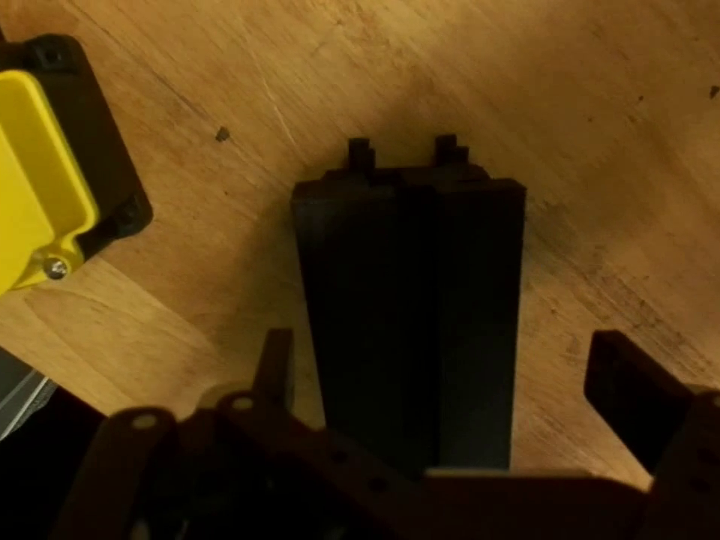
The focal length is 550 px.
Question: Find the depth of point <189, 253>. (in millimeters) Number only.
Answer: 240

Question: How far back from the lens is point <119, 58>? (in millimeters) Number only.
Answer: 210

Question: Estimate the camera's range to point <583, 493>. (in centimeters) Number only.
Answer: 9.2

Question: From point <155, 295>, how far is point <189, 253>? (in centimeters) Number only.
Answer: 2.7

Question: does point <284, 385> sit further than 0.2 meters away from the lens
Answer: No

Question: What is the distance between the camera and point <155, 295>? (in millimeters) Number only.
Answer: 247

